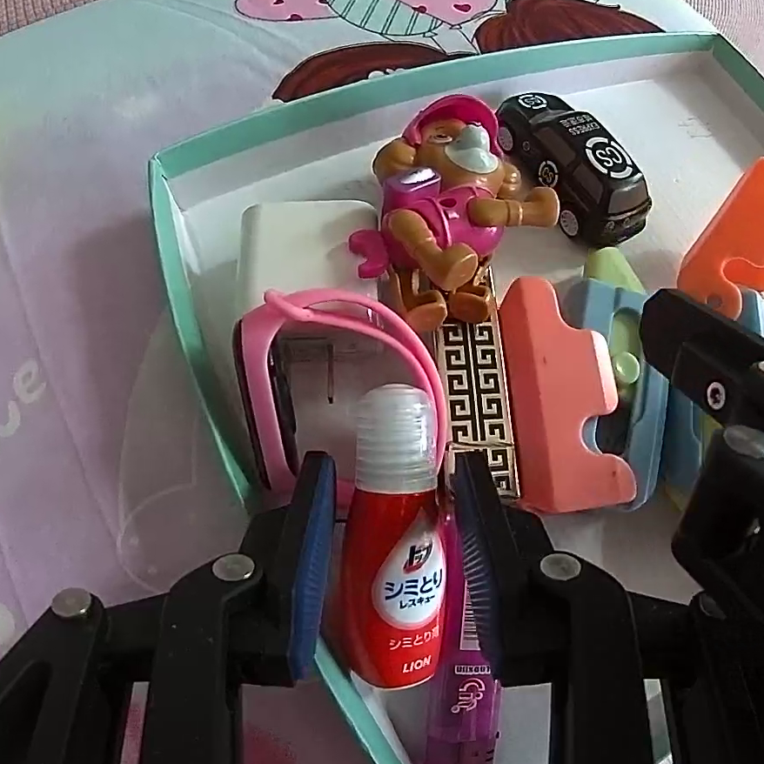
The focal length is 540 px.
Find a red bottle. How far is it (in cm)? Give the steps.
Pixel: (394, 555)
Endpoints: (344, 534), (441, 539)
Apparent span = √((441 − 344)² + (539 − 534)²) = 97 px
Real span ≈ 2.2 cm
Depth = focal length × real span / apparent span = 540 × 2.2 / 97 = 12.2 cm
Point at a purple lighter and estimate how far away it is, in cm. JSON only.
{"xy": [462, 708], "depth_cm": 11.5}
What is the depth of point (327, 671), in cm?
10.5
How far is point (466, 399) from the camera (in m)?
0.144
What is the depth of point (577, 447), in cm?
13.5
